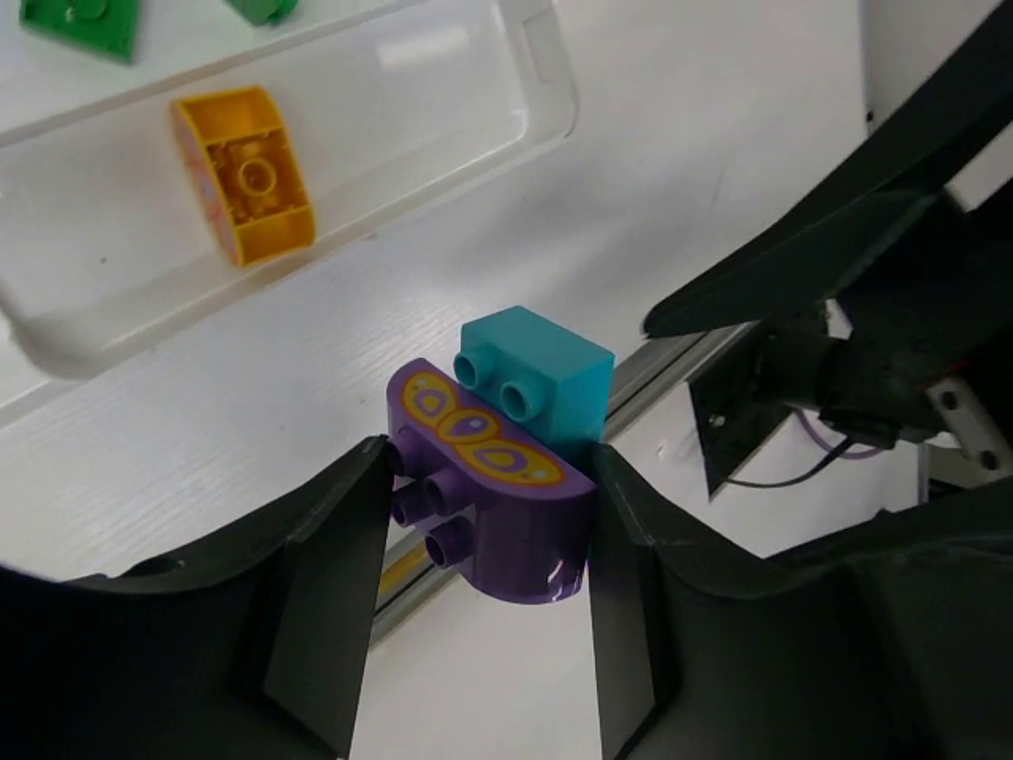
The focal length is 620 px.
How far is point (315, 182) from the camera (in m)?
0.28
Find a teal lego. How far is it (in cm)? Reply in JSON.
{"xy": [529, 368], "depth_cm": 13.2}
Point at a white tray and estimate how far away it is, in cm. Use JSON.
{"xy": [413, 102], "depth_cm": 30.1}
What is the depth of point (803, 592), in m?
0.04
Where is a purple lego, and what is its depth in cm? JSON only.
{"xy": [500, 510], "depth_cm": 12.3}
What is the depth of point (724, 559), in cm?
7.9
